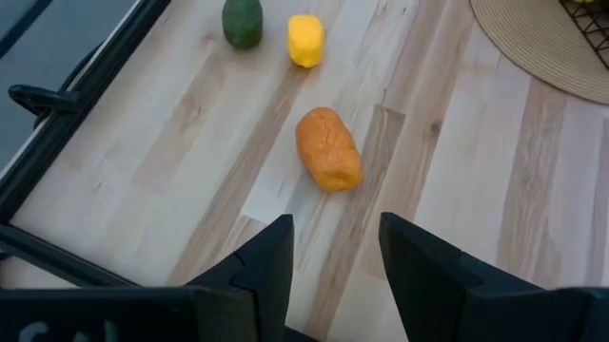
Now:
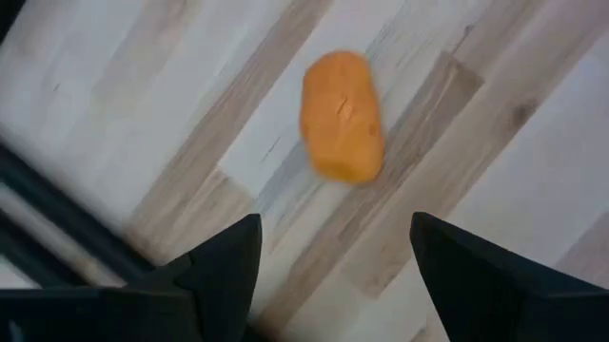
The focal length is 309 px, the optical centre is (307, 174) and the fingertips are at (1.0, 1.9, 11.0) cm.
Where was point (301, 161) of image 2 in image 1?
[305, 189]
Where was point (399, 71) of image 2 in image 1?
[353, 120]
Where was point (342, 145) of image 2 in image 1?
[334, 158]
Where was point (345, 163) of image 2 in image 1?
[341, 170]
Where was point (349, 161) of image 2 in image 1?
[343, 168]
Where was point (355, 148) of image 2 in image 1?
[344, 158]
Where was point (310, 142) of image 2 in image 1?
[312, 164]
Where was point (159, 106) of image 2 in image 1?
[187, 180]
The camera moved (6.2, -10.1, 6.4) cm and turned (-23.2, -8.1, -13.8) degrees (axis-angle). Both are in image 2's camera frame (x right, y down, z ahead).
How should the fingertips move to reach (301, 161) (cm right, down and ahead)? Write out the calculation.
In image 1: (305, 189)
Lens distortion: small
Corrected for the turn = (305, 189) rotated by (23.2, 8.1, 13.8) degrees = (363, 64)
Disparity in y = 64 - 161 = -97 px
Pixels from centre = 64 - 174 = -110 px
Depth = (focal length * move down - pixels from centre * move ahead) / disparity = (309 * (-10.1) - (-110) * 6.4) / (-97) = (-3120.9 - (-704)) / (-97) = -2416.9 / (-97) = 24.9 cm
Right of the camera = (x - centre x) * depth / focal length = (301 - 307) * 24.9 / 309 = -0.5 cm
Down from the camera = (y - centre y) * depth / focal length = (161 - 174) * 24.9 / 309 = -1.0 cm
From the fingertips = (right, down, depth) - fingertips = (-0.5, -1.0, 24.9) - (1.0, 1.9, 11.0) = (-1.5, -2.9, 13.9) cm
If I closed now, would that point be between the fingertips? no
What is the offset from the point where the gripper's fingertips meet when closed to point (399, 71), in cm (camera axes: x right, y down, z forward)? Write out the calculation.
In image 1: (353, 120)
Lens distortion: small
Corrected for the turn = (353, 120) rotated by (23.2, 8.1, 13.8) degrees = (443, -9)
Disparity in y = -9 - 71 = -80 px
Pixels from centre = -9 - 174 = -183 px
Depth = (focal length * move down - pixels from centre * move ahead) / disparity = (309 * (-10.1) - (-183) * 6.4) / (-80) = (-3120.9 - (-1171.2)) / (-80) = -1949.7 / (-80) = 24.4 cm
Right of the camera = (x - centre x) * depth / focal length = (399 - 307) * 24.4 / 309 = 7.3 cm
Down from the camera = (y - centre y) * depth / focal length = (71 - 174) * 24.4 / 309 = -8.1 cm
From the fingertips = (right, down, depth) - fingertips = (7.3, -8.1, 24.4) - (1.0, 1.9, 11.0) = (6.3, -10.0, 13.4) cm
If I closed now, would that point be between the fingertips? no
